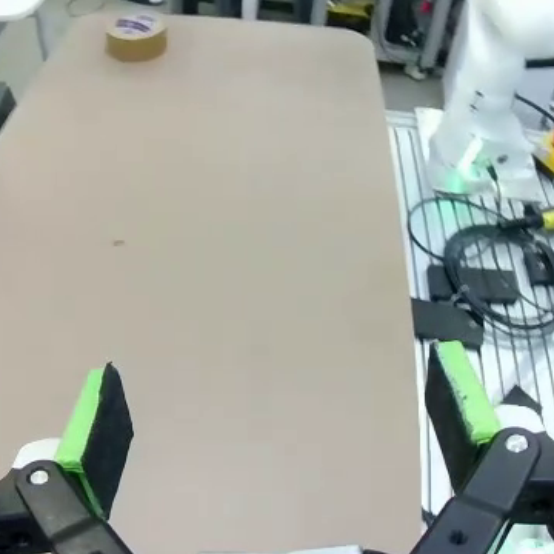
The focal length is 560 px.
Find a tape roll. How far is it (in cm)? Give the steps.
Location: (136, 36)
Edges: (106, 38), (166, 38)
Apparent size = 166 - 106 = 60 px
Real size ≈ 10.7 cm
Distance from the camera = focal length * real size / apparent size = 560 * 10.7 / 60 = 99.9 cm
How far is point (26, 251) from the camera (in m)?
0.67
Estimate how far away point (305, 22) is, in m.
2.55
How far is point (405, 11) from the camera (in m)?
2.48
